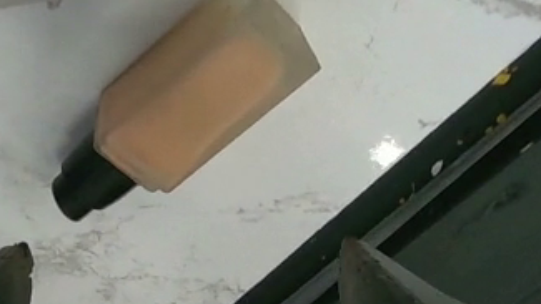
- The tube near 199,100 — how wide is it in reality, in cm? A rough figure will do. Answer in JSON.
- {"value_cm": 4}
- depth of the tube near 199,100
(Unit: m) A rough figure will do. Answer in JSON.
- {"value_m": 0.20}
